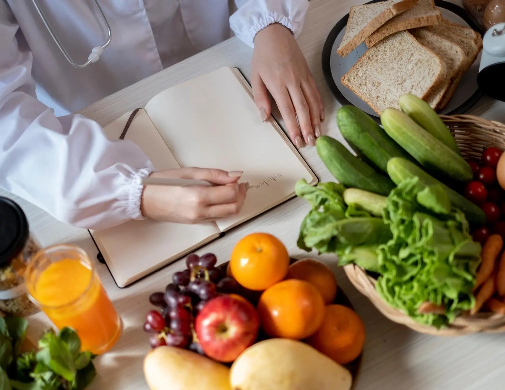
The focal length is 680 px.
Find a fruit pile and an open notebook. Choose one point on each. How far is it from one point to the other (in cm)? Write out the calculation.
Fruit pile: at (254, 307), depth ≈ 79.2 cm
Open notebook: at (202, 143), depth ≈ 98.9 cm
Offset across the image ≈ 22.0 cm
Depth offset = 98.9 - 79.2 = 19.7 cm
Total distance = sqrt(offset across the image^2 + depth offset^2) = sqrt(22.0^2 + 19.7^2) = 29.5 cm
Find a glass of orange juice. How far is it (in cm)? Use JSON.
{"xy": [73, 295], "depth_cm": 77.6}
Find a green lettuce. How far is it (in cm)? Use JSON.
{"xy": [427, 254], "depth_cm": 67.9}
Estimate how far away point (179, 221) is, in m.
0.92
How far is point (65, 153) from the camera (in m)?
0.92
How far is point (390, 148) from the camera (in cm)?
79.9
